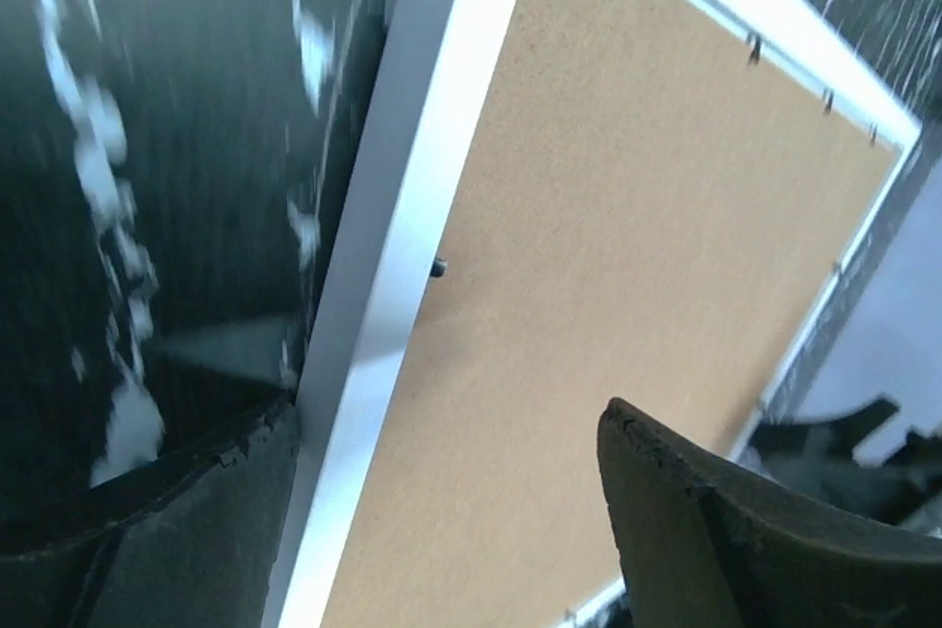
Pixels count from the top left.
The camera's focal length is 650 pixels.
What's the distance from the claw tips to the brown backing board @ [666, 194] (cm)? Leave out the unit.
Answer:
12.0
